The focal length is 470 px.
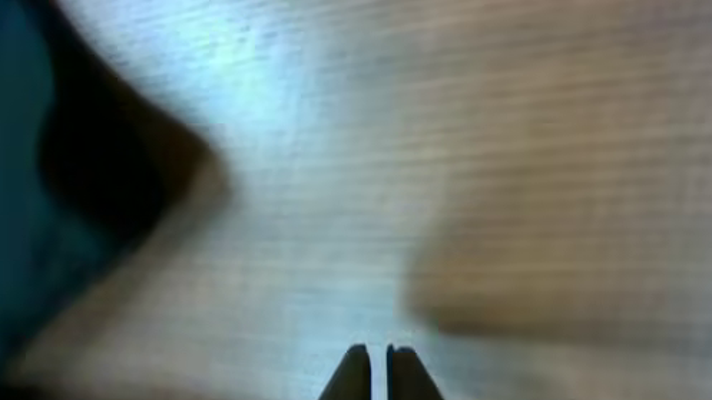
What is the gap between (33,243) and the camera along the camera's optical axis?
14.3 centimetres

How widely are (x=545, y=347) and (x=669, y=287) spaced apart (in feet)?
0.089

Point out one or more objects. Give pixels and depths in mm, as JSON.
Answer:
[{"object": "tabletop", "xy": [580, 155], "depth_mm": 83}]

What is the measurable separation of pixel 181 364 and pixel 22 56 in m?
0.094

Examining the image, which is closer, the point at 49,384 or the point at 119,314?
the point at 119,314

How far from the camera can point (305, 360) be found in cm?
12.2

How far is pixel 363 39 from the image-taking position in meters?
0.093

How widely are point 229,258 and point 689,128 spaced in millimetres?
105

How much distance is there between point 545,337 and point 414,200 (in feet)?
0.131

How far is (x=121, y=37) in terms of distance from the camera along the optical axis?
11.7 centimetres

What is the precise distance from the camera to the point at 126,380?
0.153 m

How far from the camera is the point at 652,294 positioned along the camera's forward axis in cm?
8.4

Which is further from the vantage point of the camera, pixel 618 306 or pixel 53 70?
pixel 53 70

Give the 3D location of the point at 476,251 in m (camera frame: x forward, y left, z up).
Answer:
(0.096, -0.025, -0.011)

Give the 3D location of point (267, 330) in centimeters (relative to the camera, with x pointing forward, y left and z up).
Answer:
(12.5, 2.3, -3.4)

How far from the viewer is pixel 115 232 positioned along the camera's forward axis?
5.17 inches

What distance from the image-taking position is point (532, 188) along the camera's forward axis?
0.088 m
